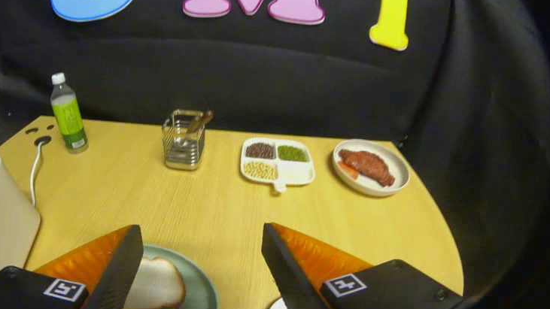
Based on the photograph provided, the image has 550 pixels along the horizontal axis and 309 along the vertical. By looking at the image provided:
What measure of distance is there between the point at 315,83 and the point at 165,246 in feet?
1.904

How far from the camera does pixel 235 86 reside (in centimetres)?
62.4

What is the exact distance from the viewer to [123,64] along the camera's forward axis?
526 millimetres

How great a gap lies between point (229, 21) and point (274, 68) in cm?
17.9

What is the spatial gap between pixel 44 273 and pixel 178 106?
63.9 cm

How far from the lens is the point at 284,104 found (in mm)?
681

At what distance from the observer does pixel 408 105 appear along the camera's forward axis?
78.2 centimetres

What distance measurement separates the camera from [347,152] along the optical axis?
58.3 cm

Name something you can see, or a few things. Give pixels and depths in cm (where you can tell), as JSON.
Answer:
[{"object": "round white plate", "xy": [370, 167], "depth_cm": 53.4}, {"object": "grey-green plate", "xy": [197, 302], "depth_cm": 24.9}, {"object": "white divided dish", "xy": [278, 161], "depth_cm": 52.8}, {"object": "green-labelled bottle", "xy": [68, 114], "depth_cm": 38.9}, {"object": "pale wooden table", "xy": [205, 204], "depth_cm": 41.4}, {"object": "wire holder", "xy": [183, 140]}]

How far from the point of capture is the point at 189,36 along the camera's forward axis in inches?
20.35

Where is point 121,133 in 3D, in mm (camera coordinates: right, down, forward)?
(-399, -59, 556)

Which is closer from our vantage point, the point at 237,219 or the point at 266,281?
the point at 266,281

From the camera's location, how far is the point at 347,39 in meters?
0.592

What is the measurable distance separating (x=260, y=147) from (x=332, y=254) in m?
0.467

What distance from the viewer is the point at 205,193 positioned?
1.443 feet

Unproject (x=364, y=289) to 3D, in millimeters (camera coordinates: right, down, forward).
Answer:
(39, 58, 75)

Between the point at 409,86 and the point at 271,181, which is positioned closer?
the point at 271,181
